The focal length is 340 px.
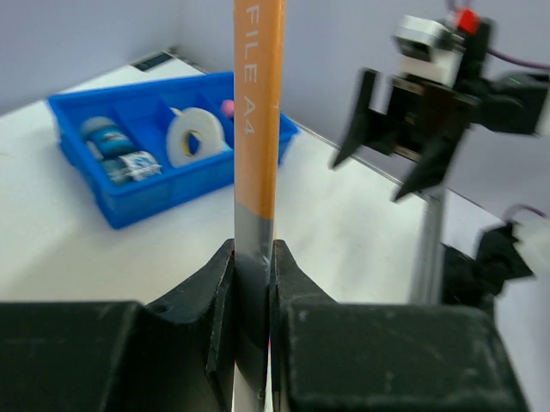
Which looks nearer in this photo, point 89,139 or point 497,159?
point 89,139

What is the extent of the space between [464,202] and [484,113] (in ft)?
1.527

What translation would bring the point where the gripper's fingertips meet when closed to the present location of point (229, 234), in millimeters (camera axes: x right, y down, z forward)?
(-55, 22, 367)

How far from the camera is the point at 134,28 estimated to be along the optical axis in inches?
26.77

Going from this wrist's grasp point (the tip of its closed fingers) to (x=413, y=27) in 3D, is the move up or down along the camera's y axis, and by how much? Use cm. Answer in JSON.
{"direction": "up", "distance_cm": 19.1}

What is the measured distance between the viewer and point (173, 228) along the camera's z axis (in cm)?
49.2

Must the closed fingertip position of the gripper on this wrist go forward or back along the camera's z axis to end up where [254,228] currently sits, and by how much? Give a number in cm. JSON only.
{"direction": "back", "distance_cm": 4.8}

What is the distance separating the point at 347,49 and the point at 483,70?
14.26 inches

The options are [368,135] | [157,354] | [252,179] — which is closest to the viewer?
[157,354]

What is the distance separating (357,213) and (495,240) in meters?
0.225

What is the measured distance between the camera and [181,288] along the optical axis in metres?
0.090

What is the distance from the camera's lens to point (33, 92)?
0.553 meters

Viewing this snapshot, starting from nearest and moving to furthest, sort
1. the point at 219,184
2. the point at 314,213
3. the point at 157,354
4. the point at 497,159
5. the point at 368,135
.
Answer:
the point at 157,354
the point at 368,135
the point at 219,184
the point at 314,213
the point at 497,159

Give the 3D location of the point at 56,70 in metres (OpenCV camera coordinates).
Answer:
(-0.362, -0.236, 0.569)

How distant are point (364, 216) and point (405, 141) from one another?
10.04 inches

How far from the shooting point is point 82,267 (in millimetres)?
415

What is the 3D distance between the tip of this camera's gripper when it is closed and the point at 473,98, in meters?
0.307

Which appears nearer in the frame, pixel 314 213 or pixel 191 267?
pixel 191 267

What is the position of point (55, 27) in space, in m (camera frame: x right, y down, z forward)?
(-0.335, -0.287, 0.525)

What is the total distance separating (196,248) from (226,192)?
0.410 feet

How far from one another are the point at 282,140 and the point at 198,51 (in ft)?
1.383

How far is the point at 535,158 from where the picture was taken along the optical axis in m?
0.683

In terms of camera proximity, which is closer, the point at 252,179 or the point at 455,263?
the point at 252,179

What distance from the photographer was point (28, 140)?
50.7cm

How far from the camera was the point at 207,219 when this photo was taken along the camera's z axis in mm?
523

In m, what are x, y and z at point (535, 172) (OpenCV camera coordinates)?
(0.560, -0.076, 0.699)

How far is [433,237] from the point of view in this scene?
67.3 cm
